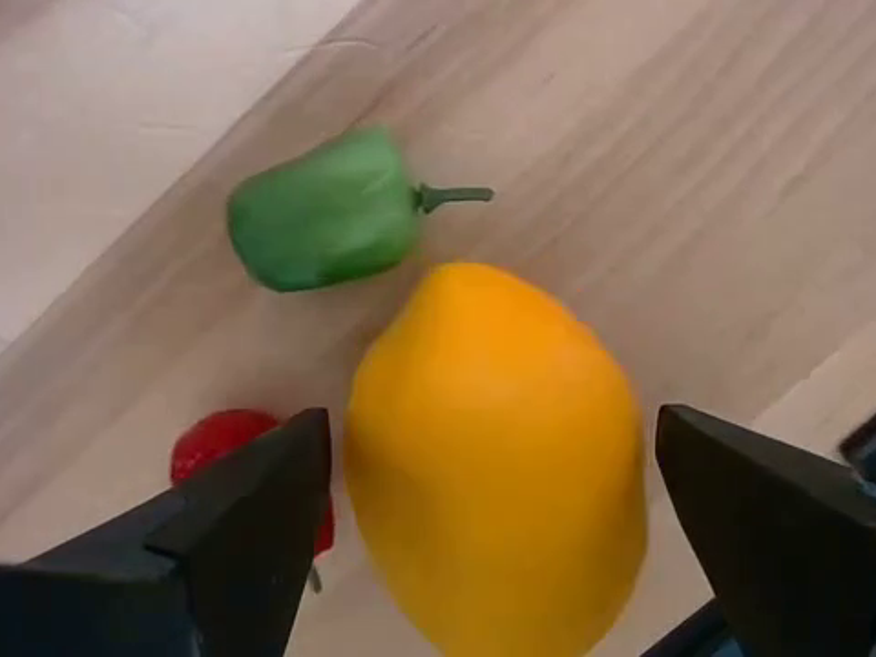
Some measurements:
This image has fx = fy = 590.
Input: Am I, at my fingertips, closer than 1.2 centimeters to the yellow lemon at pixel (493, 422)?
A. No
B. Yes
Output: A. No
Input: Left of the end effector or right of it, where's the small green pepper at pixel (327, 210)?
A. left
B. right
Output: A. left
